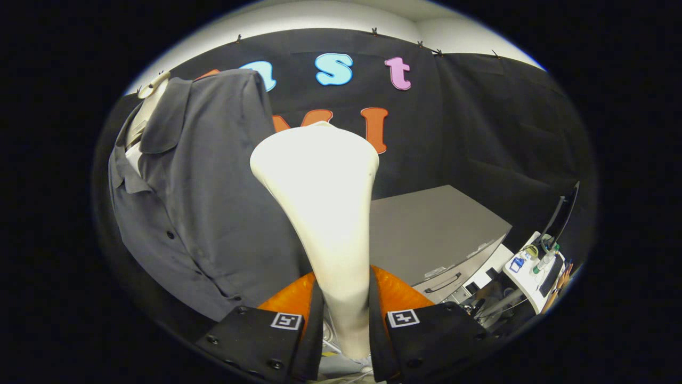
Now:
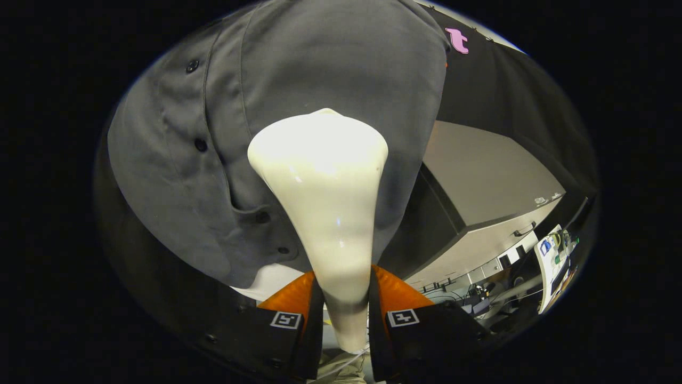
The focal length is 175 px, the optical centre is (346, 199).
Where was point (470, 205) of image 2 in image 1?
hidden
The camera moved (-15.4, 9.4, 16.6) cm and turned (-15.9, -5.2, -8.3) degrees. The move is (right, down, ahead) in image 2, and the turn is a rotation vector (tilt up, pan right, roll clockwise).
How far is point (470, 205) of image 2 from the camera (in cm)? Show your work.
Same point in image 1: hidden, so can't triangulate
Depth by eye: about 14.7 cm
